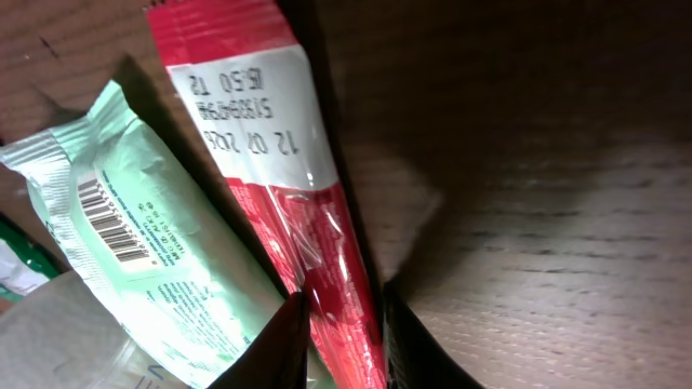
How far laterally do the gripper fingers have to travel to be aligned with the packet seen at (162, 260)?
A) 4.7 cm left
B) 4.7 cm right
A
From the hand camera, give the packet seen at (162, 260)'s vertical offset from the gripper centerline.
1.7 cm up
